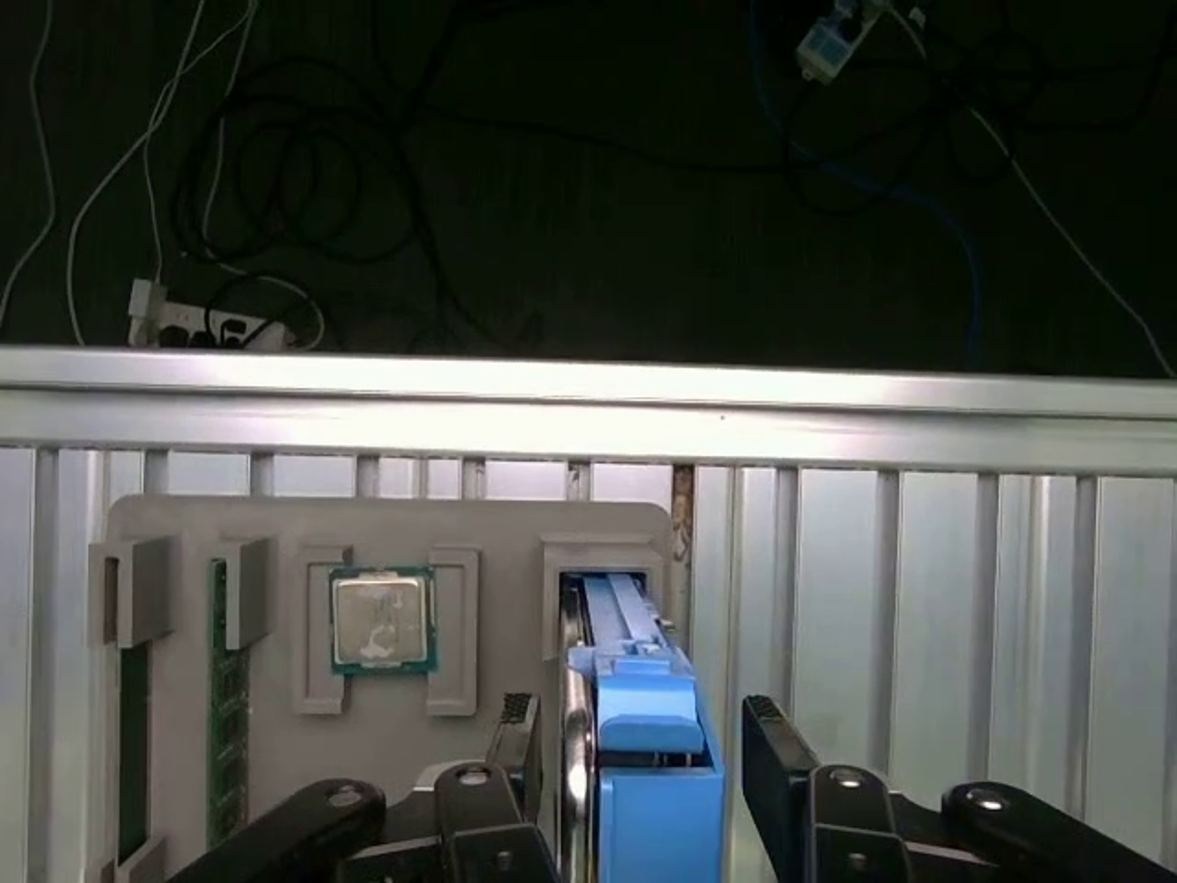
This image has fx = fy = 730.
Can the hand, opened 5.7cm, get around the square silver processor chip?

yes

